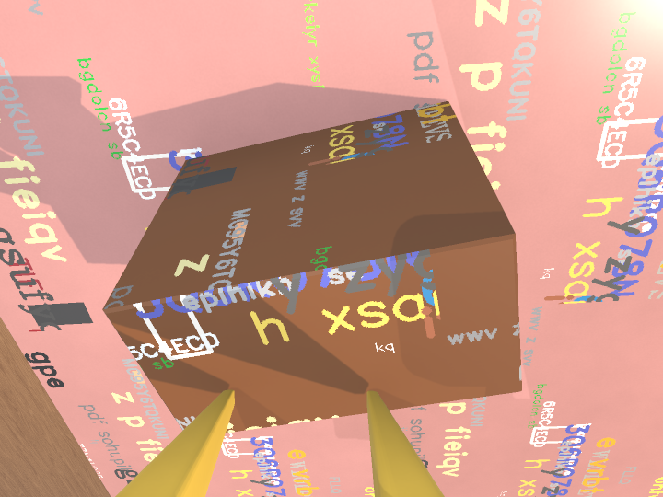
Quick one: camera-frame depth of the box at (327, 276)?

approximately 116 millimeters

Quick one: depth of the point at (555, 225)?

approximately 206 millimeters

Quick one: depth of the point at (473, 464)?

approximately 302 millimeters

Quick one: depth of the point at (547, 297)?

approximately 228 millimeters

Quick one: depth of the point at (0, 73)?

approximately 173 millimeters

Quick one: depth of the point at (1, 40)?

approximately 167 millimeters

